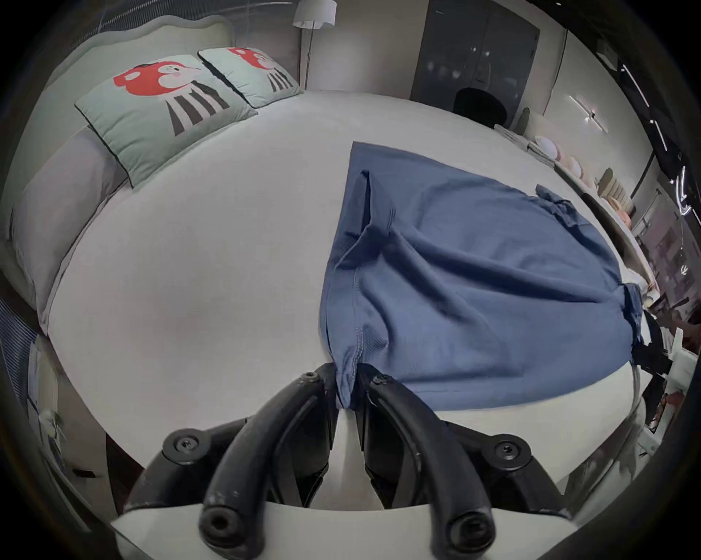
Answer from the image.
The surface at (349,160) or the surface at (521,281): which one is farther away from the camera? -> surface at (349,160)
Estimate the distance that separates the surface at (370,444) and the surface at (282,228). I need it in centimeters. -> 17.7
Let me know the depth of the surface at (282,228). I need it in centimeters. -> 17.9
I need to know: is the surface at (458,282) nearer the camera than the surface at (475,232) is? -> Yes
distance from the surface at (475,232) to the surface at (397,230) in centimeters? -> 10.7
